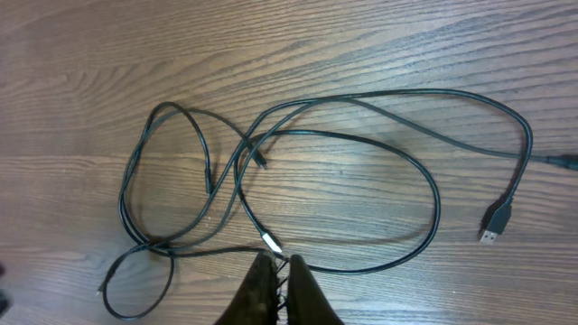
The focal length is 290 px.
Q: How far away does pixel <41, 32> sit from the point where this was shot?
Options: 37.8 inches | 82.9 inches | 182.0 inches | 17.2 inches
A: 17.2 inches
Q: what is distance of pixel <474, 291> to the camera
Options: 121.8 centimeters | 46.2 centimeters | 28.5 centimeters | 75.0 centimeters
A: 28.5 centimeters
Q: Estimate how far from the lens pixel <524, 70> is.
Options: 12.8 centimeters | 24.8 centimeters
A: 24.8 centimeters
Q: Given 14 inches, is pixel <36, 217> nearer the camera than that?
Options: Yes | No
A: No
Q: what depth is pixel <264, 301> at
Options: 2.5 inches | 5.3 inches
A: 2.5 inches
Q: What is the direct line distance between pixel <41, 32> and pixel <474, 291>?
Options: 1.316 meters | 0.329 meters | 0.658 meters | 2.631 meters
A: 0.658 meters
